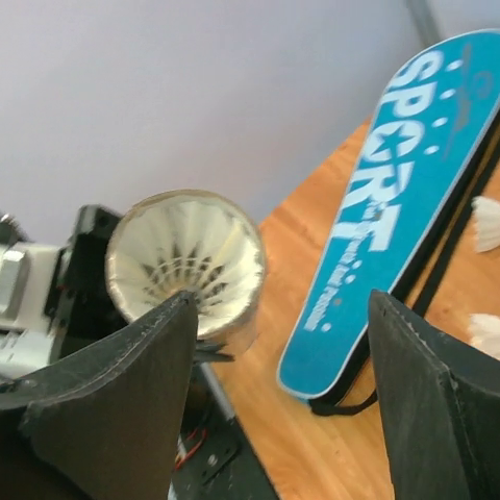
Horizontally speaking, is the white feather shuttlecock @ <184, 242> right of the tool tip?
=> no
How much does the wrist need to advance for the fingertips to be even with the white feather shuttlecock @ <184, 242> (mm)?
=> 46 millimetres in the pointing direction.
